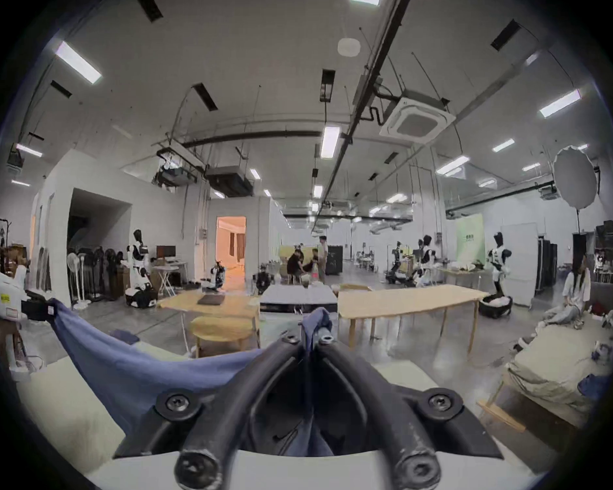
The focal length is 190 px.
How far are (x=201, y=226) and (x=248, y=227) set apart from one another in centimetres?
166.8

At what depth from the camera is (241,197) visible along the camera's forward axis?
6.21m

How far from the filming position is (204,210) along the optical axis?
5.82 meters

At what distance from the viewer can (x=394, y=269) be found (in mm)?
5985

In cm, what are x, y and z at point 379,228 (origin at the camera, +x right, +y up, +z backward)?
(299.5, 69.2, -719.2)

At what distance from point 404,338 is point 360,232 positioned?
18.149 feet

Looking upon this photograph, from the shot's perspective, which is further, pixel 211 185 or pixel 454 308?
pixel 211 185

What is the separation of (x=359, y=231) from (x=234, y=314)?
6.67 meters

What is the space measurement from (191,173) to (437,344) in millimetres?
7176

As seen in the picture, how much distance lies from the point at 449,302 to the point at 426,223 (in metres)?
5.16

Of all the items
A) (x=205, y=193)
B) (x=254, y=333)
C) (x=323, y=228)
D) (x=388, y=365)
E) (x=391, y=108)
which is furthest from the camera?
(x=323, y=228)

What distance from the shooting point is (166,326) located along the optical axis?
2.14 m

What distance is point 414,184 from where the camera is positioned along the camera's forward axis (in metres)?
5.89

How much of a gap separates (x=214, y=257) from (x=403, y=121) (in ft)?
21.59

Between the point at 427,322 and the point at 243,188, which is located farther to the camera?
the point at 243,188

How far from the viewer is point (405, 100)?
1814 mm

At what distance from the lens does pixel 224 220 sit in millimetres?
6355

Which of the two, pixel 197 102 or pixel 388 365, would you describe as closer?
pixel 388 365

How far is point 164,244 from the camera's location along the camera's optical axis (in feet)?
15.17

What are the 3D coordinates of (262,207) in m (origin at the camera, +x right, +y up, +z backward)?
(-1.516, 1.312, -6.260)

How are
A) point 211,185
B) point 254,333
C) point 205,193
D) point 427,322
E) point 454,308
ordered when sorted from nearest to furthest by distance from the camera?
point 254,333
point 427,322
point 454,308
point 211,185
point 205,193

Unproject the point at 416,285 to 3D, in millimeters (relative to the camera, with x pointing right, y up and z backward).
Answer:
(2479, -920, -3653)

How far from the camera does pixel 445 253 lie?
17.305ft
